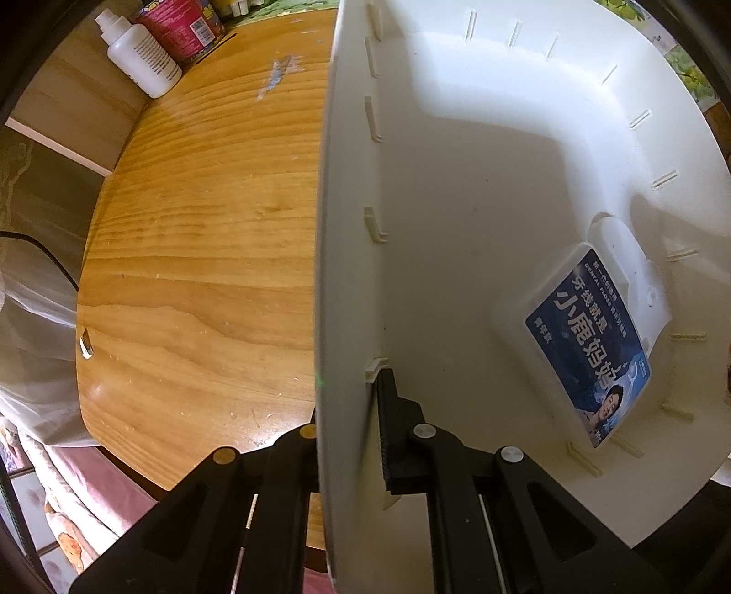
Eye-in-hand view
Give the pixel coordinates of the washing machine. I can't find the washing machine in this picture.
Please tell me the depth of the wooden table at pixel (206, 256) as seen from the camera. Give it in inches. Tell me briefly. 7.8 inches from the camera.
